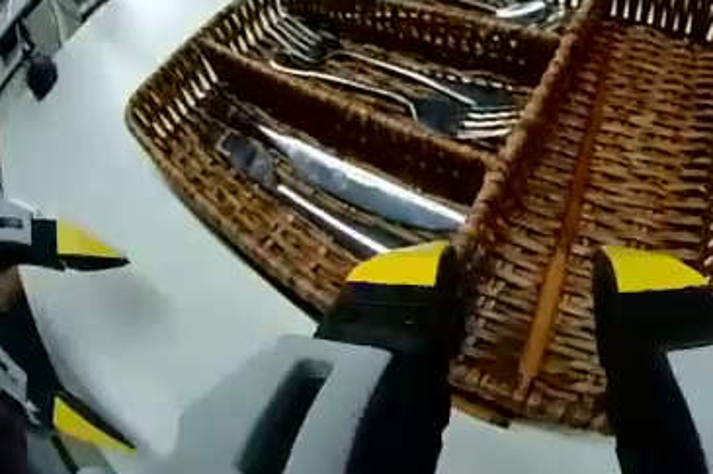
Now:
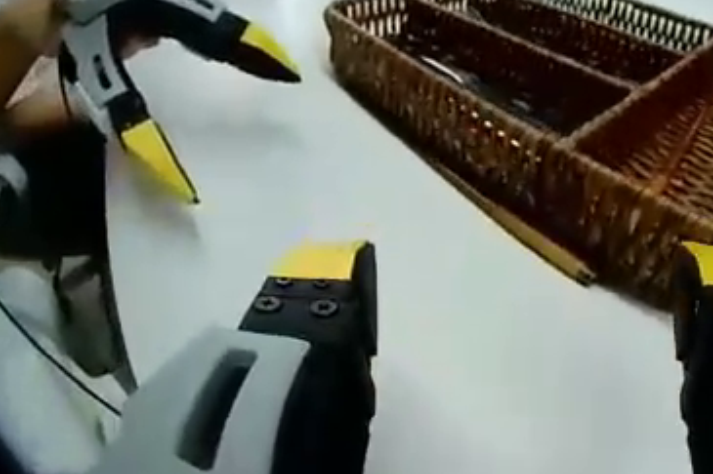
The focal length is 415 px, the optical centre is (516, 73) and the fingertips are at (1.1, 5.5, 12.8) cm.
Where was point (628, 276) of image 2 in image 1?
[555, 392]
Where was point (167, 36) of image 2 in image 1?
[17, 265]
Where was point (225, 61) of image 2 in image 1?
[64, 267]
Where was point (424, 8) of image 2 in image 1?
[227, 59]
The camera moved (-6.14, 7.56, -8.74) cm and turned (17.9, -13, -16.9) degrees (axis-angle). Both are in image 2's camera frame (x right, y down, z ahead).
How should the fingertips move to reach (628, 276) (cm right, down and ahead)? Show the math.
Same point in image 1: (555, 392)
Lens distortion: too large to triangulate
Depth ≈ 15.9 cm
Right of the camera ≈ 4.8 cm
Down from the camera ≈ 8.8 cm
Offset = (right, down, depth) - fingertips = (4.8, 8.8, 15.9) - (1.1, 5.5, 12.8) = (3.7, 3.3, 3.1) cm
If I closed now, would that point be between the fingertips? no
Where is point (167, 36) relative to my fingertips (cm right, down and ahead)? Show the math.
Same point in image 1: (17, 265)
Lens distortion: too large to triangulate
Depth ≈ 20.3 cm
Right of the camera ≈ -23.3 cm
Down from the camera ≈ -2.5 cm
Offset = (right, down, depth) - fingertips = (-23.3, -2.5, 20.3) - (1.1, 5.5, 12.8) = (-24.4, -8.0, 7.5) cm
If I closed now, would that point be between the fingertips? no
